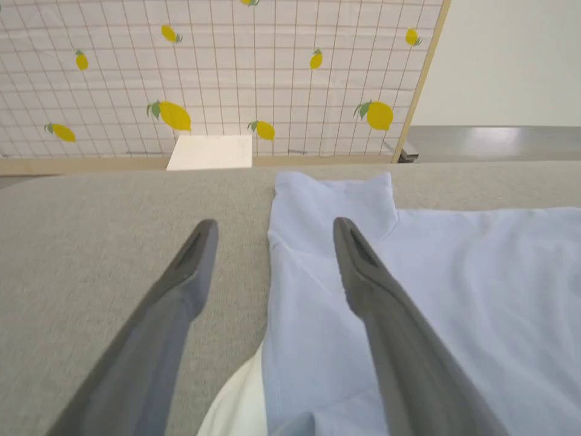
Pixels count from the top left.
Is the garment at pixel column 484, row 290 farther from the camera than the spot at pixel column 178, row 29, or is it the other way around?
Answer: spot at pixel column 178, row 29
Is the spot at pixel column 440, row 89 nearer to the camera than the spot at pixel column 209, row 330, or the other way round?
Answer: spot at pixel column 209, row 330
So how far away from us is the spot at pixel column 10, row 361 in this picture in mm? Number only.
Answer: 192
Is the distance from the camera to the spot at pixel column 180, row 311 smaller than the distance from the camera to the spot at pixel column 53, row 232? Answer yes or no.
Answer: yes
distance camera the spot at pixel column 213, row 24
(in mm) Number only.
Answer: 651
